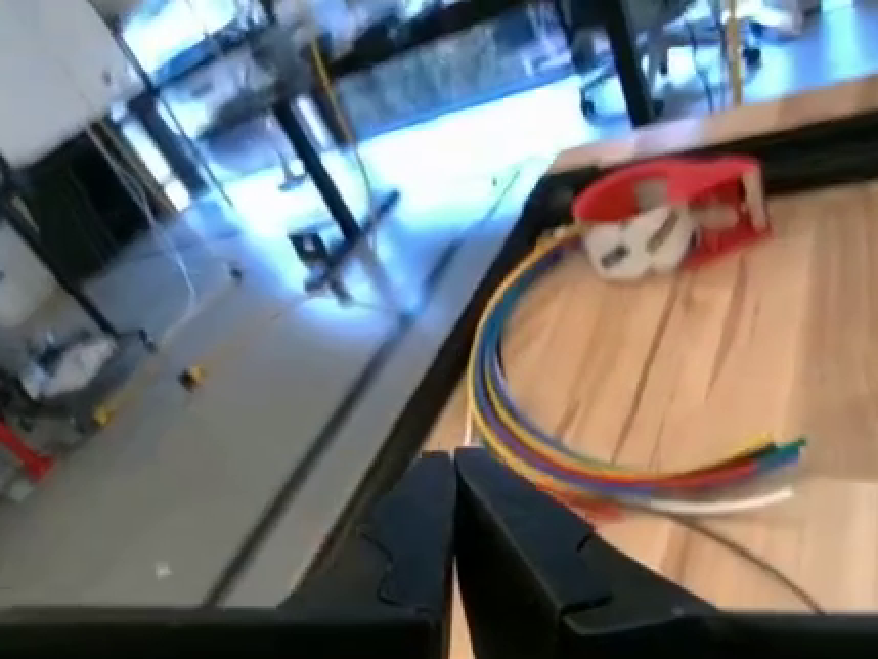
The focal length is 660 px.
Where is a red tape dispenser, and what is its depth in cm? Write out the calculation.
Location: (674, 211)
Opposite edges: (661, 160), (682, 267)
Size in pixels = √((682 − 661)² + (267 − 160)²) = 109 px
Real size ≈ 8.5 cm
Distance from the camera = focal length × real size ÷ size in pixels = 660 × 8.5 ÷ 109 = 51.5 cm
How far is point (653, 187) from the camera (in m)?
0.518
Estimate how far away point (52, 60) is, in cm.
377.9
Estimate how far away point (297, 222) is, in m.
3.658
